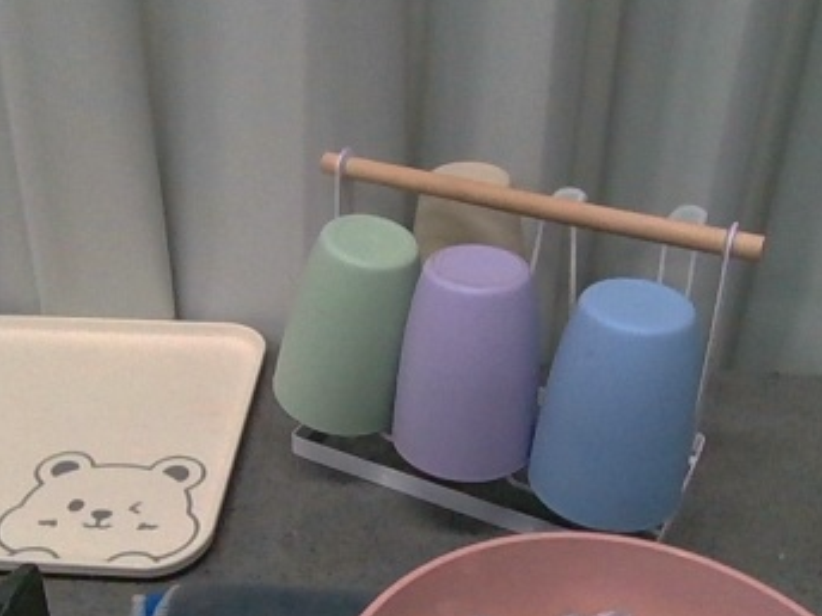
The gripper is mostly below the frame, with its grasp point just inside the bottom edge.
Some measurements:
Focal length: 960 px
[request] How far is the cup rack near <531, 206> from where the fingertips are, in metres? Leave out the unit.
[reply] 0.449
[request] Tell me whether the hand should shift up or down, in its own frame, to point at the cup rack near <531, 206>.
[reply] down
